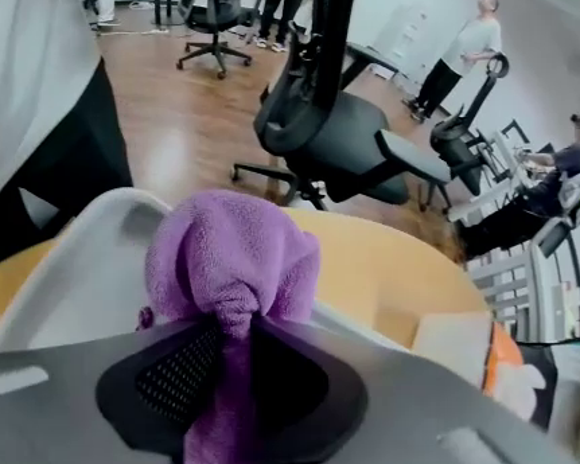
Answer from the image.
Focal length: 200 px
### Is the spot at pixel 385,151 nearer to the point the photo was taken from than the cloth at 230,252? Reply YES or NO.
NO

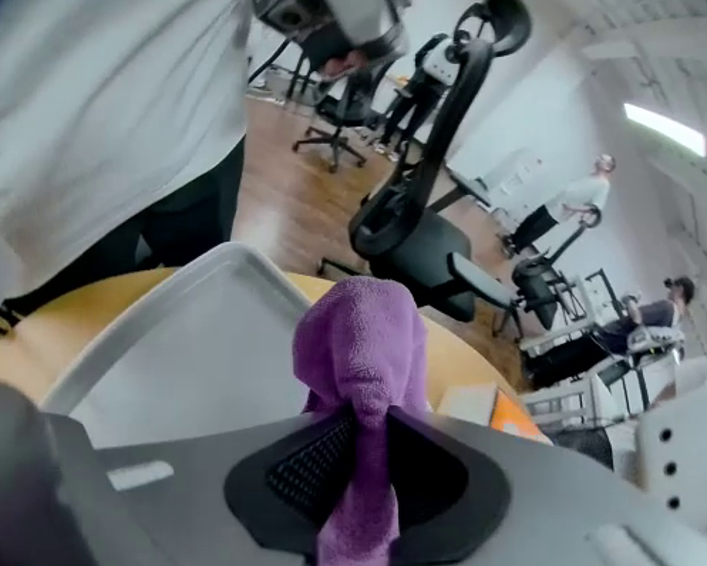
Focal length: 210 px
### Is the spot at pixel 232,332 nearer to the point the photo was taken from than the purple cloth at 359,360? Reply YES or NO.
NO

